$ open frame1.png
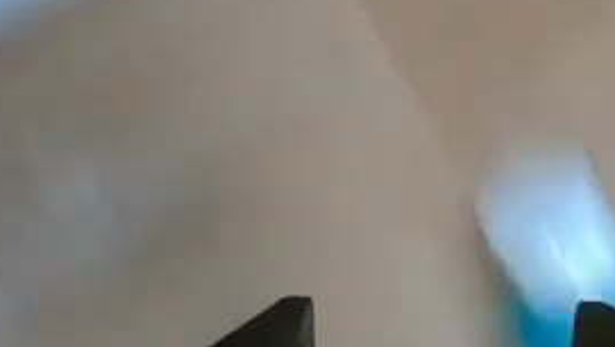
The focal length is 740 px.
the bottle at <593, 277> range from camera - 16 centimetres
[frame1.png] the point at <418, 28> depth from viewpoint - 13 centimetres
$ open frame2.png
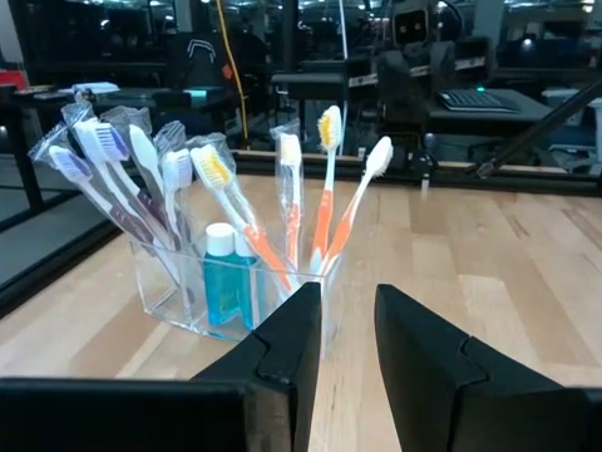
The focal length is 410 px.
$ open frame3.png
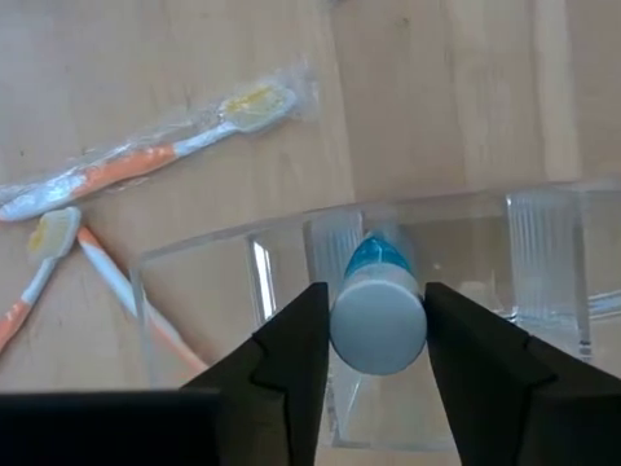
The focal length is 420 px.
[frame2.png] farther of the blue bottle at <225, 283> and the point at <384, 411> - the blue bottle at <225, 283>
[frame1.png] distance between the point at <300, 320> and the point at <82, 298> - 4 centimetres
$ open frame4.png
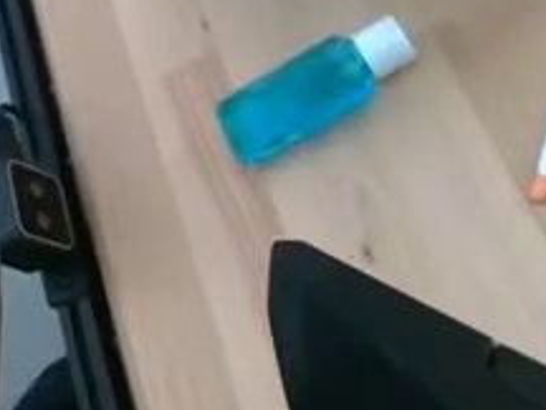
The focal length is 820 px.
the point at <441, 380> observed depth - 8 centimetres
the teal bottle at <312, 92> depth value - 38 centimetres
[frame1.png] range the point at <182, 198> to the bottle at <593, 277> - 10 centimetres
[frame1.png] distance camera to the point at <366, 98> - 13 centimetres
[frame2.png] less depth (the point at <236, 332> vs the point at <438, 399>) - the point at <438, 399>
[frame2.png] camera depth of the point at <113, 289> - 43 centimetres
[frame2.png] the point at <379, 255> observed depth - 50 centimetres
